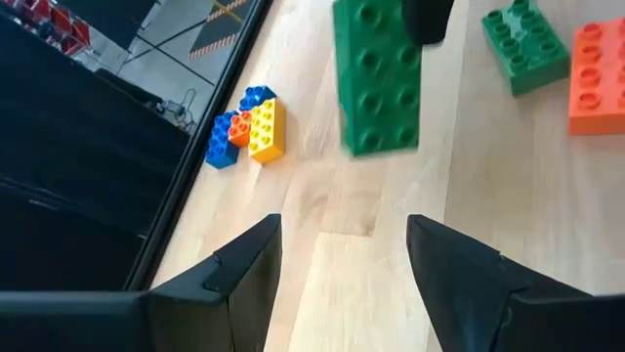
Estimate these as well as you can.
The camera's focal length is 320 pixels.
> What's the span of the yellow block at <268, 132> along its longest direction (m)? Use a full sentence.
A ruler laid along the yellow block at <268, 132> would read about 0.066 m.
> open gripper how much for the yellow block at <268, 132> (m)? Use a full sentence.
The yellow block at <268, 132> has a width of 0.035 m.
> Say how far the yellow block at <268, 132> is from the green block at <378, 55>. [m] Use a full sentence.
The yellow block at <268, 132> and the green block at <378, 55> sit about 0.208 m from each other.
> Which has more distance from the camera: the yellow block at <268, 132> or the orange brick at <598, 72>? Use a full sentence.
Measured from the camera, the farther of the orange brick at <598, 72> and the yellow block at <268, 132> is the yellow block.
